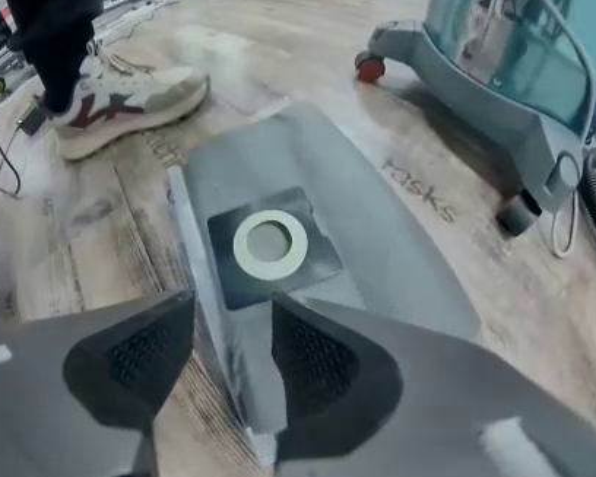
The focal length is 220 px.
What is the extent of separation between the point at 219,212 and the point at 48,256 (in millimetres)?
243

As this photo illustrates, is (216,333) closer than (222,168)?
Yes

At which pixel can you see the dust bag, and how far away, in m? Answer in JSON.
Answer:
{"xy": [381, 216], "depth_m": 0.233}

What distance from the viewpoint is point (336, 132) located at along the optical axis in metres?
0.276

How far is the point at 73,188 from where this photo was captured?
8.36 inches

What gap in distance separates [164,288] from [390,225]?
0.758 ft

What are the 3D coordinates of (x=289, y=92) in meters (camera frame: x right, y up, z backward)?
(-0.003, 0.230, -0.307)

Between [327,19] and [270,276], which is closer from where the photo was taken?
[270,276]

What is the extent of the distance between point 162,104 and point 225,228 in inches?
8.54

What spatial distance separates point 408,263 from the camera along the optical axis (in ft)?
0.709

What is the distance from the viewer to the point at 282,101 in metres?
0.297

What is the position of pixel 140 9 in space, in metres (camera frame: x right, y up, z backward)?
(-0.966, 1.513, -0.707)

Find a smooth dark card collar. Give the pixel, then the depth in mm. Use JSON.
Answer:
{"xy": [224, 220], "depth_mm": 217}

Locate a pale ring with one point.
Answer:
(272, 244)

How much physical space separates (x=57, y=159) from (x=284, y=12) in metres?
0.790

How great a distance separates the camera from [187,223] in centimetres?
21.3

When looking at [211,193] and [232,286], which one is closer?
[232,286]

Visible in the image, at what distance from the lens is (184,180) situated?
0.233 meters

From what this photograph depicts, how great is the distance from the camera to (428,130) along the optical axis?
0.943 ft

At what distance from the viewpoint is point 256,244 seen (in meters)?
0.212
